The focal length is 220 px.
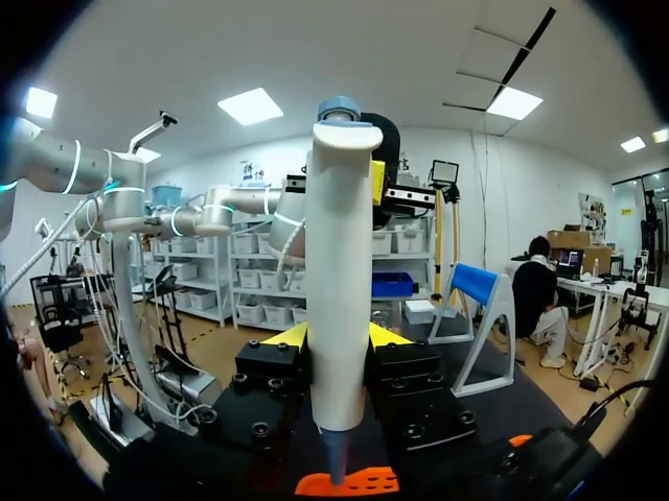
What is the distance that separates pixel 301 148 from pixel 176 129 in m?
1.90

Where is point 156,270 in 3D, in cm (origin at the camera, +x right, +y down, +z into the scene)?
(-310.6, 46.1, 277.7)

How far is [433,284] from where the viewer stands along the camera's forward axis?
2.42 metres

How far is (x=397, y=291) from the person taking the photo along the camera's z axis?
2070mm

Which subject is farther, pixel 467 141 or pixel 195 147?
pixel 195 147

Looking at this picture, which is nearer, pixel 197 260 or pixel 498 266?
pixel 498 266

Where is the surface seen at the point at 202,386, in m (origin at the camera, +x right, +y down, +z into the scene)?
(-0.735, 0.770, 0.828)

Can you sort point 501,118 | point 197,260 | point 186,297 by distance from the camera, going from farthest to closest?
1. point 197,260
2. point 186,297
3. point 501,118

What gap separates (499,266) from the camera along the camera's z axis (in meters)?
2.40

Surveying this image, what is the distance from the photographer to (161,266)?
2735mm

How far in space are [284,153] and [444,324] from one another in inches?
114.48

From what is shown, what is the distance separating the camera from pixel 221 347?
6.332 feet

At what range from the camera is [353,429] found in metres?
0.29

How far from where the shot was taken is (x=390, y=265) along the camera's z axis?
2686mm

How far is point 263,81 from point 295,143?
1.24 meters

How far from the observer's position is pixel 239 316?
2.45 metres

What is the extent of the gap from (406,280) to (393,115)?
1995 millimetres
